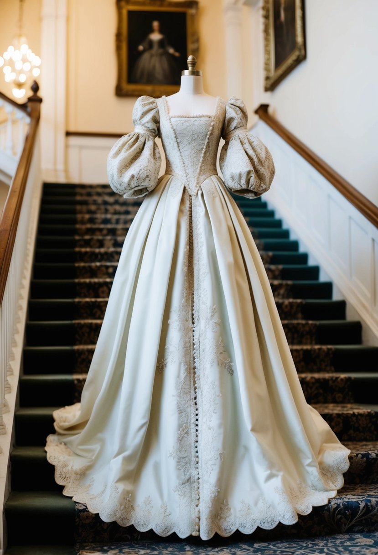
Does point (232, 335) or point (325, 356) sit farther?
point (325, 356)

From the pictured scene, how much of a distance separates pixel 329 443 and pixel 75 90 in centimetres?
572

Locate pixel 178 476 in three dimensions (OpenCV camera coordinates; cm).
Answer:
(-4, 70, 192)

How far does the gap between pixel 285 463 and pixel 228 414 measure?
304 mm

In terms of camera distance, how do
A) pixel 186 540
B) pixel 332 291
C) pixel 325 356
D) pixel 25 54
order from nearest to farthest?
pixel 186 540
pixel 325 356
pixel 332 291
pixel 25 54

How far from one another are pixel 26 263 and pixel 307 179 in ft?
7.57

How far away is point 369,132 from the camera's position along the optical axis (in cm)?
356

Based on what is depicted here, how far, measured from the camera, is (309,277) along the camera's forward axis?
416 centimetres

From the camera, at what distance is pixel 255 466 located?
6.42ft

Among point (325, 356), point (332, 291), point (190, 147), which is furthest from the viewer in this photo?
point (332, 291)

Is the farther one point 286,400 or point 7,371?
point 7,371

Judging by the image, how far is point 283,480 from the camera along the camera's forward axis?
1.94 metres

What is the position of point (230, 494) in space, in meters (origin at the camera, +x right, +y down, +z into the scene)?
(0.15, 0.77, 1.92)

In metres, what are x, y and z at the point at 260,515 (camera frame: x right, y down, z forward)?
(0.25, 0.82, 1.87)

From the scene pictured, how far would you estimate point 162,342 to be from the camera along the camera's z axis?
6.82ft

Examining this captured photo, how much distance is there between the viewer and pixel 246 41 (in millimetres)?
6645

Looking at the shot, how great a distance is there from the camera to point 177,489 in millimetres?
1905

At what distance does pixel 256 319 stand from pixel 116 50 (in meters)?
5.65

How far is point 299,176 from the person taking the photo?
15.0ft

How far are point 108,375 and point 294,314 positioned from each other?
1901 millimetres

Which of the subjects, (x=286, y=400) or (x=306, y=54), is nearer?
(x=286, y=400)

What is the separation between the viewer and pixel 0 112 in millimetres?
6312

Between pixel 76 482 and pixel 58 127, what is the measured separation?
17.4 feet
